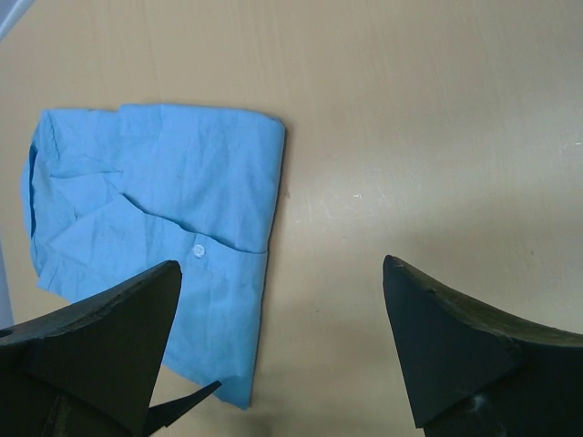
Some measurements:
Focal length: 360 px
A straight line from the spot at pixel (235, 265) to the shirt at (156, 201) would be 11.8 cm long.
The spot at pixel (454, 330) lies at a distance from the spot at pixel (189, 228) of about 28.7 cm.
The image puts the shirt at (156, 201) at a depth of 36.1 cm.
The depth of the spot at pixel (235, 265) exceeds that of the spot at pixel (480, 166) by 8.5 cm.
